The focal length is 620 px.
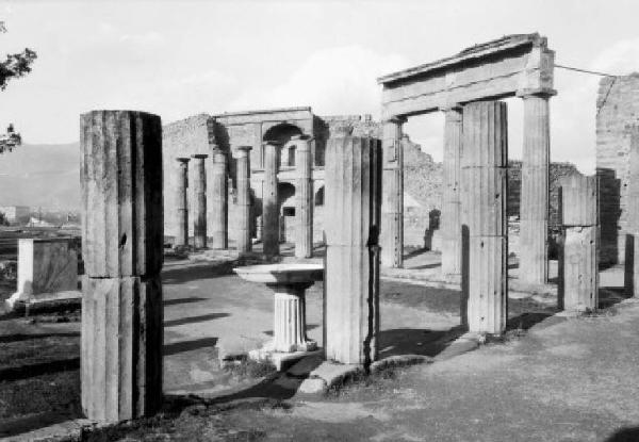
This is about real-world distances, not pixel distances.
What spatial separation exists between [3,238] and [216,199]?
17229 mm

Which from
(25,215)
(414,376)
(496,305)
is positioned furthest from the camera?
(25,215)

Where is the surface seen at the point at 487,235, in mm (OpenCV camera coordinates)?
(2568, 228, 9422)

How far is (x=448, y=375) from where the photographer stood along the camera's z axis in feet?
24.0

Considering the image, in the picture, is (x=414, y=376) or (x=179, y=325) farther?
(x=179, y=325)

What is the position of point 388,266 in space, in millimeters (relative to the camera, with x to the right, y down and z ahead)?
(2023, 1349, 18125)

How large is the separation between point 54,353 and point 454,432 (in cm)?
579

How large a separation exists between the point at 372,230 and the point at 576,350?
343cm

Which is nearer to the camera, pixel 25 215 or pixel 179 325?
pixel 179 325

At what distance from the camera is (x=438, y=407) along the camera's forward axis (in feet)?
20.3

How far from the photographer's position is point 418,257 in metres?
22.6

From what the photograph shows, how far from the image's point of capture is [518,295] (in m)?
12.9

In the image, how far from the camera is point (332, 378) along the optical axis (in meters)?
6.86

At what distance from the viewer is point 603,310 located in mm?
11109

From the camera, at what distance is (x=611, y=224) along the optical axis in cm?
1995

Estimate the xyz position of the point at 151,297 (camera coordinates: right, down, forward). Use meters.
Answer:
(-1.52, 0.70, 5.58)

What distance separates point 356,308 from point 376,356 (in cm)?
68

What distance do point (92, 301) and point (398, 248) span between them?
13.4 metres

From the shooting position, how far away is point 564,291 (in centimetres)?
1123

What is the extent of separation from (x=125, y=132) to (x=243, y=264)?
14824 mm

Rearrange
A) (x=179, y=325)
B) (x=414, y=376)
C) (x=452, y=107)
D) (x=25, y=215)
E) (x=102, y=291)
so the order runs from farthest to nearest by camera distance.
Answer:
(x=25, y=215), (x=452, y=107), (x=179, y=325), (x=414, y=376), (x=102, y=291)

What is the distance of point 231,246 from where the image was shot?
92.1ft
